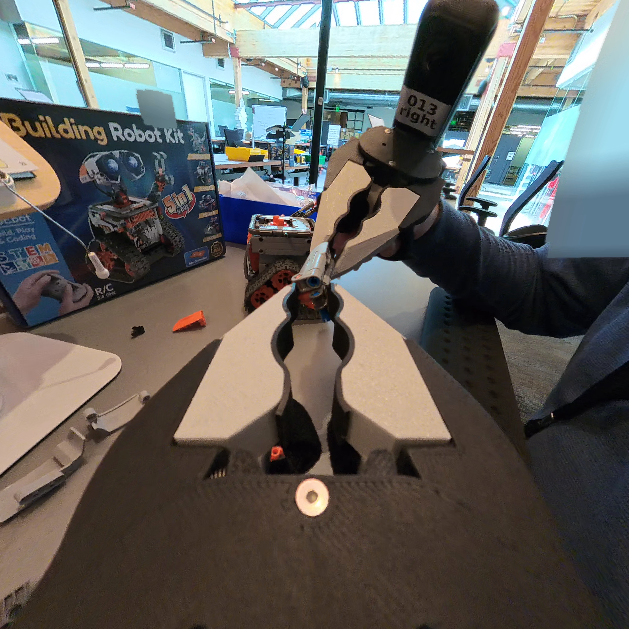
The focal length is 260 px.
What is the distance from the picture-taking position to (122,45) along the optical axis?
4.946m

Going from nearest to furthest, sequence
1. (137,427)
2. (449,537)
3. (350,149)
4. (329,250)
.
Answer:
1. (449,537)
2. (137,427)
3. (329,250)
4. (350,149)

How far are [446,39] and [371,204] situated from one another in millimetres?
102

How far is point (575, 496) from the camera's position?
18.9cm

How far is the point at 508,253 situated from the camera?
1.121 ft

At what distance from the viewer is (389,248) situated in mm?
259

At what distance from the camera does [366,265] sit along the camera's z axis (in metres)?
0.581

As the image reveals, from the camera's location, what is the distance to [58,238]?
0.312m

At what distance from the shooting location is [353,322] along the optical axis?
0.336ft

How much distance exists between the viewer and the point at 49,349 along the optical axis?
0.288 m

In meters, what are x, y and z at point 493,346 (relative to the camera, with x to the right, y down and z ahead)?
(0.228, 0.040, 0.336)

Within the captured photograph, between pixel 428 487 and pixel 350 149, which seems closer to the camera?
pixel 428 487

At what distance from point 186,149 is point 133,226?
150mm

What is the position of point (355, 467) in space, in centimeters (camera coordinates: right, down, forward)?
(3.3, 12.5, 21.4)

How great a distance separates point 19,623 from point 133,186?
1.459 feet

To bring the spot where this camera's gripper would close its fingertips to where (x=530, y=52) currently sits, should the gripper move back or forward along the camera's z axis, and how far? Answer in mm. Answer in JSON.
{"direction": "forward", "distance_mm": 2549}

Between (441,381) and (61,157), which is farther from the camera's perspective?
(61,157)

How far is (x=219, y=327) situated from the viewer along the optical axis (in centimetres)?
35.4

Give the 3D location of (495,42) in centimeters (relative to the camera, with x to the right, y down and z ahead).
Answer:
(295.0, -442.9, 430.1)

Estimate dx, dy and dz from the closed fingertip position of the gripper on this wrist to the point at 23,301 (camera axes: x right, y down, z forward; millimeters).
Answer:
(-334, 1, 151)

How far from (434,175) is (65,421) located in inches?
14.54

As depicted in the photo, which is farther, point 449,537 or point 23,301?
point 23,301

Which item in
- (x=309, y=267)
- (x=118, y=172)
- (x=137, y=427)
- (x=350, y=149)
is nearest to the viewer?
(x=137, y=427)

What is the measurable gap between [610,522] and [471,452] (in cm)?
21.0

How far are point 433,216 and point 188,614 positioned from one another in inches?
13.00

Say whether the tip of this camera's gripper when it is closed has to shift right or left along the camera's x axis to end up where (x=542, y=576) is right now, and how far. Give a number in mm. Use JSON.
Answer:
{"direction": "right", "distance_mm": 37}

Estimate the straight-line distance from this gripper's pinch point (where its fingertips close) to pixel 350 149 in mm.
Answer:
141
